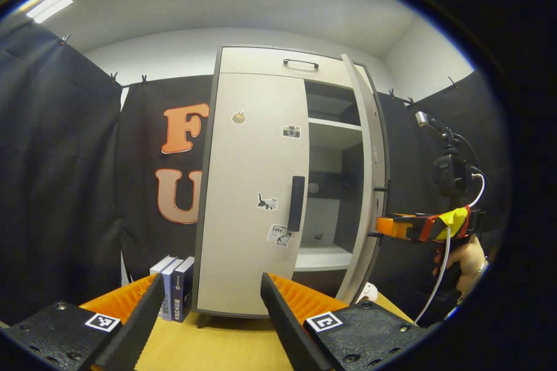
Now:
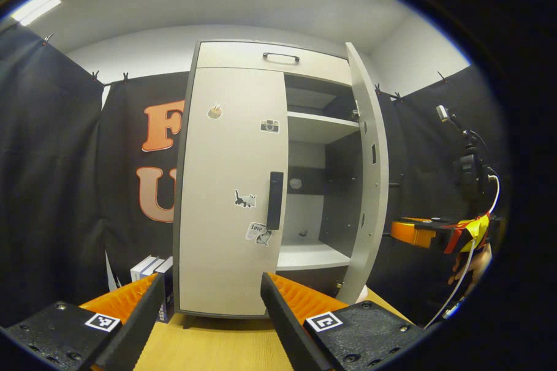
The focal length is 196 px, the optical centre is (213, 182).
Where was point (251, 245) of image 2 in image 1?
[271, 246]
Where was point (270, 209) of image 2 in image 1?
[291, 211]
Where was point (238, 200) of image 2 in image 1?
[260, 203]
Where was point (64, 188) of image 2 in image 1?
[82, 188]
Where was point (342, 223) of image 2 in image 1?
[357, 226]
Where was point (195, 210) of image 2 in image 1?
[218, 211]
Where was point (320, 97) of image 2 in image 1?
[337, 103]
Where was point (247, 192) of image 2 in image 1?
[269, 195]
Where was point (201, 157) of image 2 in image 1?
[225, 161]
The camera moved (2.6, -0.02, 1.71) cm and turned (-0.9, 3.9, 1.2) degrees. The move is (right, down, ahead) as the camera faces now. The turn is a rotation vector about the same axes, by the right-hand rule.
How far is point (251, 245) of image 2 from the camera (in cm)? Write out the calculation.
In image 1: (271, 246)
Lens distortion: too large to triangulate
Depth by eye ~ 45.4 cm
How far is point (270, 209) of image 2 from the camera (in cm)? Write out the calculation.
In image 1: (291, 211)
Lens distortion: too large to triangulate
Depth by eye ~ 41.7 cm
